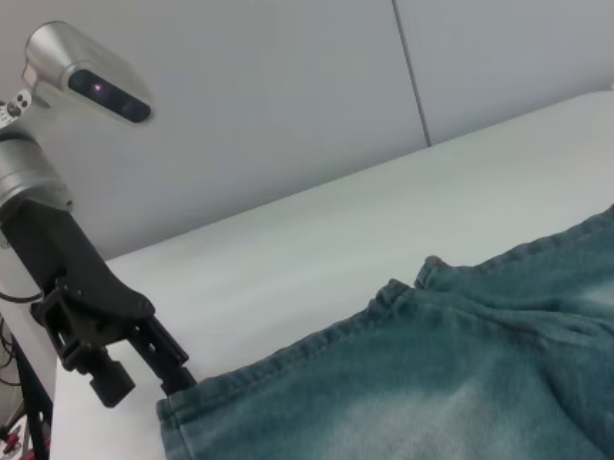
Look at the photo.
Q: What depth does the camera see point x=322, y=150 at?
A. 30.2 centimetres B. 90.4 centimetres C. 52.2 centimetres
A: B. 90.4 centimetres
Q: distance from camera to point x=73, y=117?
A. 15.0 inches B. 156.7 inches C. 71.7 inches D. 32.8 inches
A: D. 32.8 inches
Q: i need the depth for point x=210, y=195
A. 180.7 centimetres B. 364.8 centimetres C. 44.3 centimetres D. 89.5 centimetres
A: D. 89.5 centimetres
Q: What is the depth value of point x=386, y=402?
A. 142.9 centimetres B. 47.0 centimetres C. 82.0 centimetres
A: B. 47.0 centimetres
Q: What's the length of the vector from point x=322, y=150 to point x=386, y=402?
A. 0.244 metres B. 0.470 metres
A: B. 0.470 metres
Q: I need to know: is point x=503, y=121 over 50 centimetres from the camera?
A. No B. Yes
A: B. Yes
